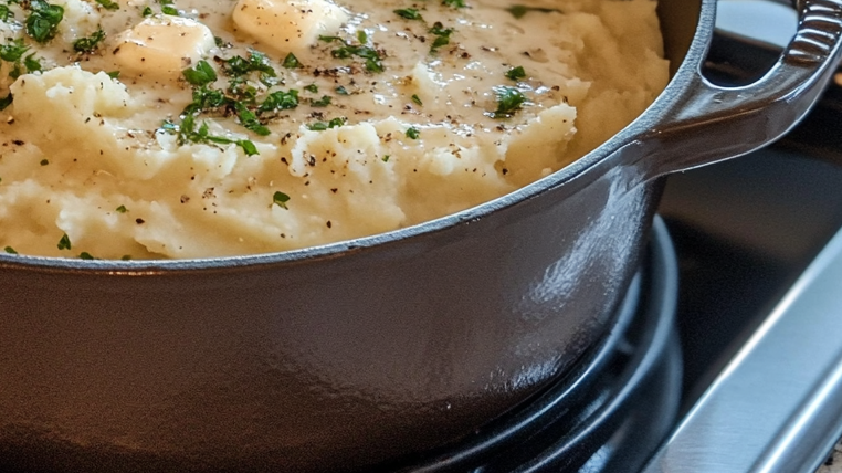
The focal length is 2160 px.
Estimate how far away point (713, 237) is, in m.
0.543
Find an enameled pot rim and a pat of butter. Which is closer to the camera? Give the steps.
Enameled pot rim: pixel (404, 234), depth ~ 41.9 cm
Pat of butter: pixel (286, 14), depth ~ 54.8 cm
Compare the depths: 41.9 < 54.8
Answer: enameled pot rim
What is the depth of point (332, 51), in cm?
54.6
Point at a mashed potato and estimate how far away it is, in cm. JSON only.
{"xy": [167, 59], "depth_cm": 53.5}
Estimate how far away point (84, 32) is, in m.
0.555
